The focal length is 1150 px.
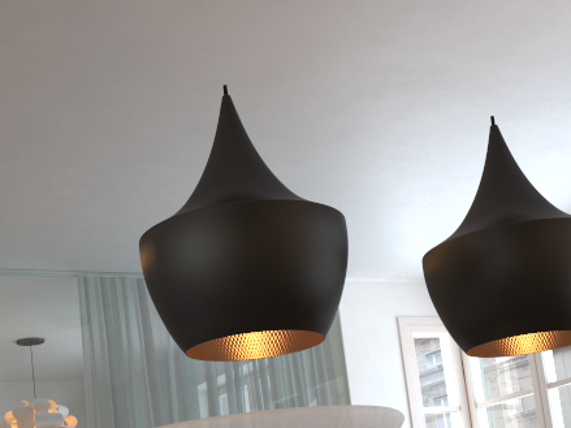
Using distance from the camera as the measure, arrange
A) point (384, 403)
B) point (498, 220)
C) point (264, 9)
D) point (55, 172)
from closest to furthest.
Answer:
1. point (498, 220)
2. point (264, 9)
3. point (55, 172)
4. point (384, 403)

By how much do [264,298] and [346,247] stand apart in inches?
9.2

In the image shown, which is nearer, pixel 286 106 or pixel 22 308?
pixel 286 106

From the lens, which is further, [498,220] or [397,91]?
[397,91]

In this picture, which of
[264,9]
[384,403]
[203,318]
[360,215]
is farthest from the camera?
[384,403]

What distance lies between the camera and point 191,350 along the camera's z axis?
2296 millimetres

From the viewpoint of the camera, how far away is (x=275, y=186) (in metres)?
2.23

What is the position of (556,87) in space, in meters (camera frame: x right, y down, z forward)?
(1.11, -0.51, 4.90)

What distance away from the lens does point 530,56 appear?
456cm

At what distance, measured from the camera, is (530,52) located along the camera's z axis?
4.53 meters

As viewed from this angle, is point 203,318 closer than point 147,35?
Yes

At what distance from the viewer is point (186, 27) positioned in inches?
156

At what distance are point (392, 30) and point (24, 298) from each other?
3051 mm

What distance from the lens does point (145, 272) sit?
2213 mm

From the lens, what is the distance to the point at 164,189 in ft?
17.9

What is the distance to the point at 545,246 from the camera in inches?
96.0

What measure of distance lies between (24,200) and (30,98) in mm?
1135

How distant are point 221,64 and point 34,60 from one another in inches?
26.4

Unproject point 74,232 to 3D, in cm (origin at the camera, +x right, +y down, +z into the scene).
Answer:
(-108, 9, 591)

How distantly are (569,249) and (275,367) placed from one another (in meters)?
4.73

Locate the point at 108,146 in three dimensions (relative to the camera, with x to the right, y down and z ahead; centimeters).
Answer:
(-74, -28, 487)

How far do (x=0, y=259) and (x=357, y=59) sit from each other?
2.68m

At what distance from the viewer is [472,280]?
247 centimetres
